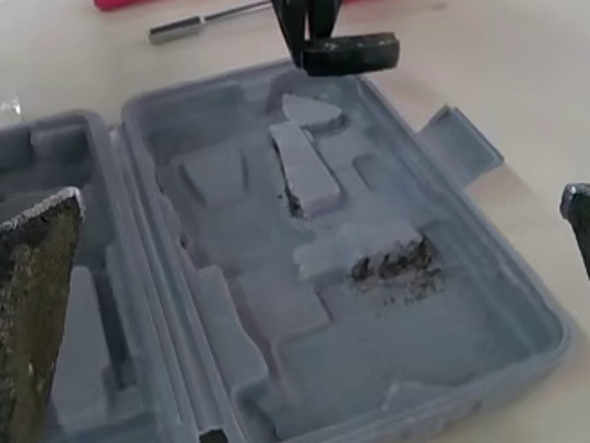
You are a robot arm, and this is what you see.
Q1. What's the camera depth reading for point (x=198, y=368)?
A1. Roughly 23.3 cm from the viewpoint.

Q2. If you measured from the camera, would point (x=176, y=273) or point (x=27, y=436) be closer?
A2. That's point (x=27, y=436).

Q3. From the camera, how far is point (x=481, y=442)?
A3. Around 22.8 cm.

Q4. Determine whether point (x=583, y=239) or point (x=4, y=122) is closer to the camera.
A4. Looks like point (x=583, y=239).

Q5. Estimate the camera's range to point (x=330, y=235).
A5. About 28.3 cm from the camera.

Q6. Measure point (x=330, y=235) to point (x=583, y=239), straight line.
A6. It comes to 18.6 cm.

